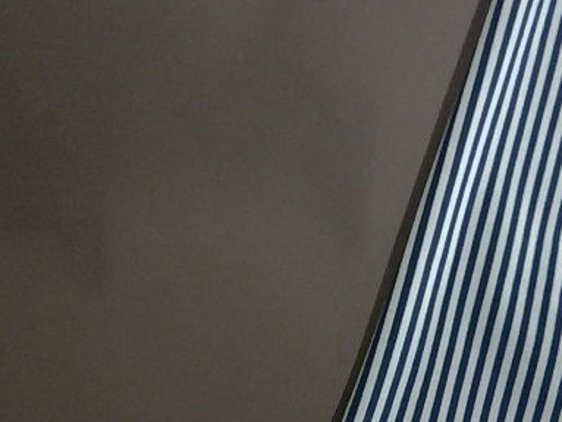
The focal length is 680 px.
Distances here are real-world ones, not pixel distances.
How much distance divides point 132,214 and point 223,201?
0.102 feet

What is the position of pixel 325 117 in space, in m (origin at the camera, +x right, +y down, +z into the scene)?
(0.016, -0.033, 0.242)

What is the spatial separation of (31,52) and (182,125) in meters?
0.056

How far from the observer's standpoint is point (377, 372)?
0.241 meters

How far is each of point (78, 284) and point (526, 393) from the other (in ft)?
0.539

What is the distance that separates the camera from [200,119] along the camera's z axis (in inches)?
9.49

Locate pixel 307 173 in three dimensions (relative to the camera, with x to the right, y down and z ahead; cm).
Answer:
(0.9, -1.3, 24.1)

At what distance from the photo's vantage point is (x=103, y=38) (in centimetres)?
24.2

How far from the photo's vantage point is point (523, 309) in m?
0.245

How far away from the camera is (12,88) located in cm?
24.1

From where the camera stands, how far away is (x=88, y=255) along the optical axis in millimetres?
240

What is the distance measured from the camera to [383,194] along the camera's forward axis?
242mm

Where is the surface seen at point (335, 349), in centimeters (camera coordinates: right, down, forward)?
(1.9, 4.9, 24.0)

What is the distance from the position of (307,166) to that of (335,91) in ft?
0.094

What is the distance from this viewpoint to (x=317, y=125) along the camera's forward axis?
0.792 ft

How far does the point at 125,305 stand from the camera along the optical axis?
0.786ft

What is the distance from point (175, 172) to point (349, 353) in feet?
0.289

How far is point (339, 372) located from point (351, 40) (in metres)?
0.118
